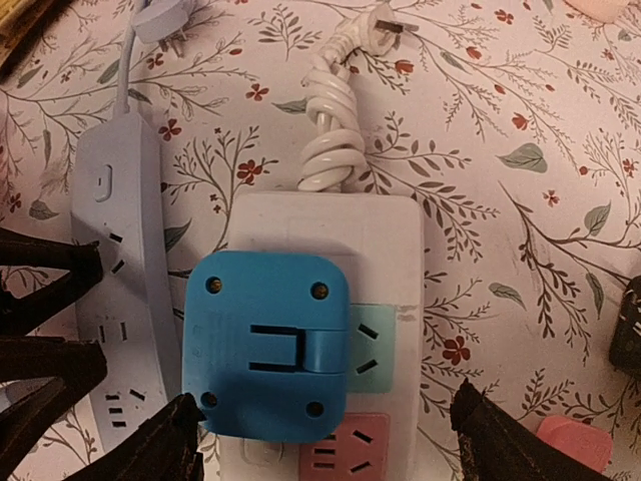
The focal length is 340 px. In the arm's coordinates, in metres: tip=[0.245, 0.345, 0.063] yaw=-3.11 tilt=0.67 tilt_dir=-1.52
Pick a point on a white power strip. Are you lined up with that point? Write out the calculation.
White power strip: pixel (385, 241)
Going straight down, the gripper lands at: (326, 405)
Error right in the picture ≈ 0.024 m
Error up in the picture ≈ 0.057 m
Picture right, in the arm's axes = (cos(yaw), sin(yaw)) = (cos(-3.11), sin(-3.11)) = (-1.000, -0.032)
Picture up, in the arm's axes = (-sin(yaw), cos(yaw)) = (0.032, -1.000)
Move = error right · picture right + error up · picture up = 0.024 · (-1.000, -0.032) + 0.057 · (0.032, -1.000) = (-0.022, -0.058) m
Target = tip + move = (0.245, 0.345) + (-0.022, -0.058) = (0.223, 0.287) m
Distance to move = √((-0.022)² + (-0.058)²) = 0.062 m
Lined up (within 0.02 m)? 0.062 ≥ 0.02, so no
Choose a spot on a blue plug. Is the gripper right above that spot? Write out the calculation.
Blue plug: pixel (264, 345)
Going straight down, the gripper lands at: (326, 405)
Error right in the picture ≈ -0.019 m
Error up in the picture ≈ 0.020 m
Picture right, in the arm's axes = (cos(yaw), sin(yaw)) = (cos(-3.11), sin(-3.11)) = (-1.000, -0.032)
Picture up, in the arm's axes = (-sin(yaw), cos(yaw)) = (0.032, -1.000)
Move = error right · picture right + error up · picture up = -0.019 · (-1.000, -0.032) + 0.020 · (0.032, -1.000) = (0.020, -0.019) m
Target = tip + move = (0.245, 0.345) + (0.020, -0.019) = (0.265, 0.326) m
Distance to move = √(0.020² + (-0.019)²) = 0.028 m
Lined up (within 0.02 m)? 0.028 ≥ 0.02, so no
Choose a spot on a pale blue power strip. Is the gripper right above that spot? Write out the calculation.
Pale blue power strip: pixel (120, 220)
Going straight down, the gripper lands at: (326, 405)
Error right in the picture ≈ -0.092 m
Error up in the picture ≈ 0.070 m
Picture right, in the arm's axes = (cos(yaw), sin(yaw)) = (cos(-3.11), sin(-3.11)) = (-1.000, -0.032)
Picture up, in the arm's axes = (-sin(yaw), cos(yaw)) = (0.032, -1.000)
Move = error right · picture right + error up · picture up = -0.092 · (-1.000, -0.032) + 0.070 · (0.032, -1.000) = (0.094, -0.067) m
Target = tip + move = (0.245, 0.345) + (0.094, -0.067) = (0.339, 0.278) m
Distance to move = √(0.094² + (-0.067)²) = 0.115 m
Lined up (within 0.02 m)? 0.115 ≥ 0.02, so no
